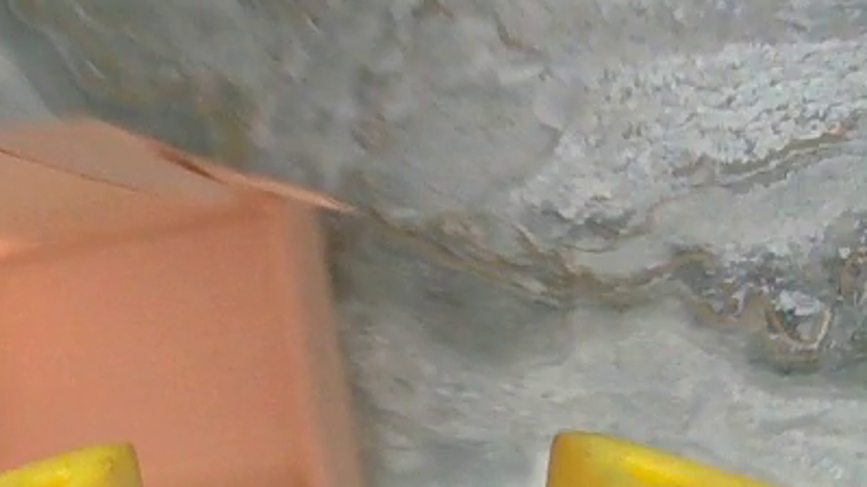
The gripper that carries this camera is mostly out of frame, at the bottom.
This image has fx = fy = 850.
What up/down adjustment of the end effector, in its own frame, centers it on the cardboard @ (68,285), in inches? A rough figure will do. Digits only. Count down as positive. 4
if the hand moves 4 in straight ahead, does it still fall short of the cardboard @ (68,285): yes
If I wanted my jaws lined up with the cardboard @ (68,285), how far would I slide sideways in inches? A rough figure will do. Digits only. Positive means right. -4
